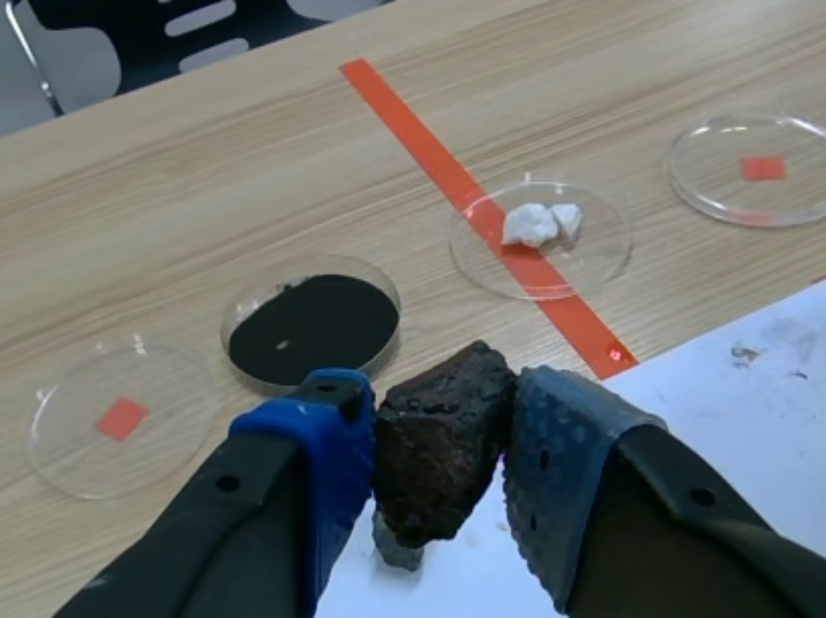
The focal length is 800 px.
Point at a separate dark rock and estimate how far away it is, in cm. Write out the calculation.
Location: (445, 421)
Edges: (378, 416), (493, 466)
Apparent size = sqrt((493 - 378)^2 + (466 - 416)^2) = 125 px
Physical size: about 2.3 cm
Depth = focal length * physical size / apparent size = 800 * 2.3 / 125 = 14.7 cm
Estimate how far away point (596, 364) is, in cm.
35.4
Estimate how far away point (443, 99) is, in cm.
50.3
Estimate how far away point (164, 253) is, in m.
0.446
